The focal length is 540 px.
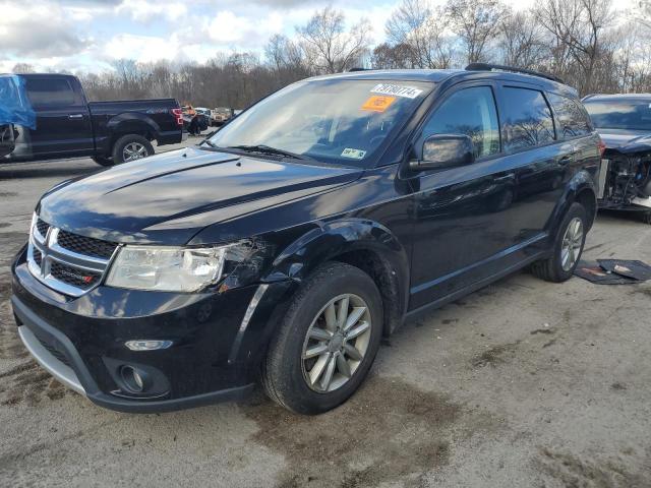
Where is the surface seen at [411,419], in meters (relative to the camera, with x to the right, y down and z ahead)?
(0.45, 0.92, 2.84)

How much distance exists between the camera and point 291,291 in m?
2.47

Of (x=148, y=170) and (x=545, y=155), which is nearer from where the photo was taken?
(x=148, y=170)

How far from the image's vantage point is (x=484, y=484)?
2.38m

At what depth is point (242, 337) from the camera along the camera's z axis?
2359mm

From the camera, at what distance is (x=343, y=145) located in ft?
10.6

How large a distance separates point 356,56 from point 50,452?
62029mm

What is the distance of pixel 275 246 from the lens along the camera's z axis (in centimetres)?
242

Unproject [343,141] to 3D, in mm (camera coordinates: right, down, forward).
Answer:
(107, -614, 3246)

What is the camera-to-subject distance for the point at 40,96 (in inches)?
419

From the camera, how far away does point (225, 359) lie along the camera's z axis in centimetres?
236

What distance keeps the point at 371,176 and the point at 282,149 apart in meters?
0.72

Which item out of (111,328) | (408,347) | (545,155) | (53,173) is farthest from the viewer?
(53,173)

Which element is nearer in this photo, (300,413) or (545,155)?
(300,413)

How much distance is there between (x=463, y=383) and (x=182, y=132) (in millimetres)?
10887

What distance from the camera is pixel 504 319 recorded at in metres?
4.18

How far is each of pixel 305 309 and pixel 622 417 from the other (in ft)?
6.00

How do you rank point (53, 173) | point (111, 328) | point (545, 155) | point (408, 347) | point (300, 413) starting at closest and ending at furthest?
point (111, 328) < point (300, 413) < point (408, 347) < point (545, 155) < point (53, 173)

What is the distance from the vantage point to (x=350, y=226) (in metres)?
2.74

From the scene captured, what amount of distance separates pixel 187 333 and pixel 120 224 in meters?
0.57

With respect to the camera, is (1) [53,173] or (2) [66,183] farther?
(1) [53,173]

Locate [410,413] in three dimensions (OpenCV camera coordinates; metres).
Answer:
(0.45, 0.91, 2.89)

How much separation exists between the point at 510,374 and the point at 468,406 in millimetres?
503
